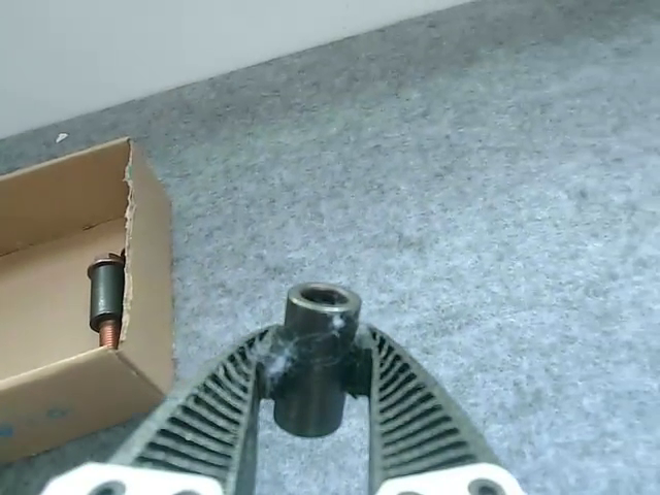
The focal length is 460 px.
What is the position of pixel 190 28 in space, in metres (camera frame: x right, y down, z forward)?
(-0.124, -0.179, 0.381)

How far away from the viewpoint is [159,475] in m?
0.072

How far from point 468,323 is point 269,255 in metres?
0.113

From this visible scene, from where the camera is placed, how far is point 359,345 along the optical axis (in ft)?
0.371

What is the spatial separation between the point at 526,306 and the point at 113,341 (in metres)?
0.195

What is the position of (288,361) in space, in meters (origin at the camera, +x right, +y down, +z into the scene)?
(-0.012, 0.027, 0.108)

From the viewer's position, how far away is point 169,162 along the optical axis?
1.112 feet

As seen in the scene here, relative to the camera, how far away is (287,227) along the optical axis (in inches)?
10.64

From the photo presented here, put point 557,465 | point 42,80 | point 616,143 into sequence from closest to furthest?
point 557,465
point 616,143
point 42,80

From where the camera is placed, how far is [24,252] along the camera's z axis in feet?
0.987

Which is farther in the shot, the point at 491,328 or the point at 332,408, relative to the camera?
the point at 491,328

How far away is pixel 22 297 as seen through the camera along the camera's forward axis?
275 mm

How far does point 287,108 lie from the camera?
35.5 centimetres

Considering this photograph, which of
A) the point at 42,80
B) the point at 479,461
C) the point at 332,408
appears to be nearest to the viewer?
the point at 479,461

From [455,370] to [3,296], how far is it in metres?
0.264

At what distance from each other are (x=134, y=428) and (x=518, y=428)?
0.161 meters

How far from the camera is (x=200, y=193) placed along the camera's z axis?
30.8 cm

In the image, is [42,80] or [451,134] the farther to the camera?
[42,80]

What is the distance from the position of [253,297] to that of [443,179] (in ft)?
0.417

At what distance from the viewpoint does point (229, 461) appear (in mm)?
80

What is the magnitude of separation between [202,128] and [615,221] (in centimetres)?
28.6

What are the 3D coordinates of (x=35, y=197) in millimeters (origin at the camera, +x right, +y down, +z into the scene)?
(-183, -30, 279)

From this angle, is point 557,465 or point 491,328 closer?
point 557,465
